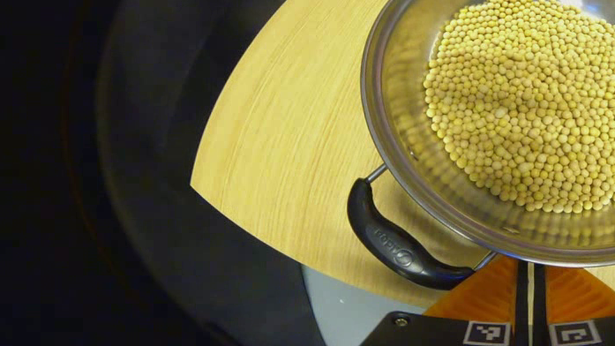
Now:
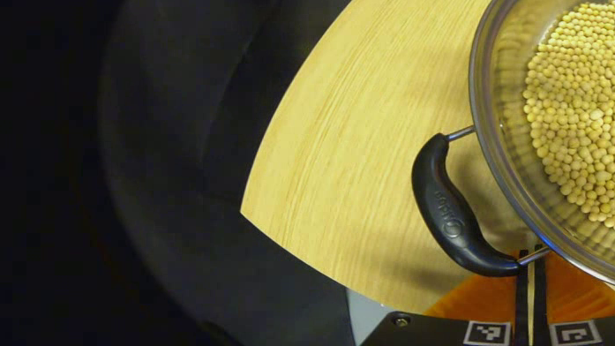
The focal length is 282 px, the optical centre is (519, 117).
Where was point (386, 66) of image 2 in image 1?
[308, 49]
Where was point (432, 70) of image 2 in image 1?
[343, 49]
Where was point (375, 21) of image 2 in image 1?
[306, 12]
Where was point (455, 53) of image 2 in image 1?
[364, 35]
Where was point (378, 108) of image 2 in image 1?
[298, 83]
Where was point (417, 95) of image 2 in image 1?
[329, 71]
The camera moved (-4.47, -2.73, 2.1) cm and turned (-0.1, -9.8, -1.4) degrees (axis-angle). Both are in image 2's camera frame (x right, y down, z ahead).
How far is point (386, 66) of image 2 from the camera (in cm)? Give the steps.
Same point in image 1: (308, 49)
Lens distortion: too large to triangulate
Estimated depth ≈ 19.5 cm
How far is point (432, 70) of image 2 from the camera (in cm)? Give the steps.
Same point in image 1: (343, 49)
Lens distortion: too large to triangulate
Estimated depth ≈ 19.2 cm
